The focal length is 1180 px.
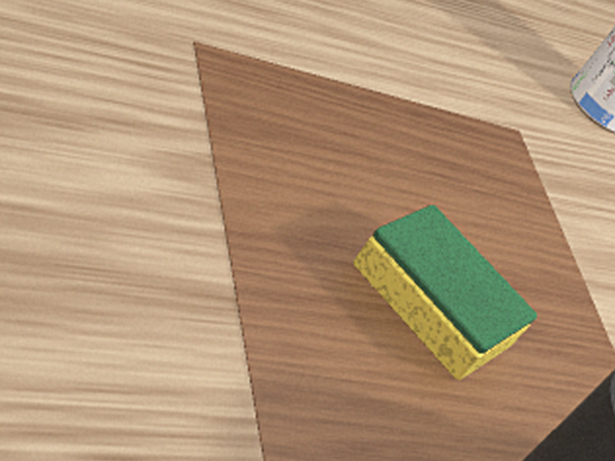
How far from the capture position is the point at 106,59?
26.70 inches

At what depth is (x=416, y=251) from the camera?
2.092 ft

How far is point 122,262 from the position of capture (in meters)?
0.58

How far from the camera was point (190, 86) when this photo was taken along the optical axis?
697mm

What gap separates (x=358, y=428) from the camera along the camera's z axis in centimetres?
57.3

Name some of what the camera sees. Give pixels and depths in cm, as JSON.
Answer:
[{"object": "sponge", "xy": [444, 290], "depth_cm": 62.6}]

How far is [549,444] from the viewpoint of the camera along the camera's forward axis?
0.57m

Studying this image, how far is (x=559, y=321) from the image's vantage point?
0.71 metres
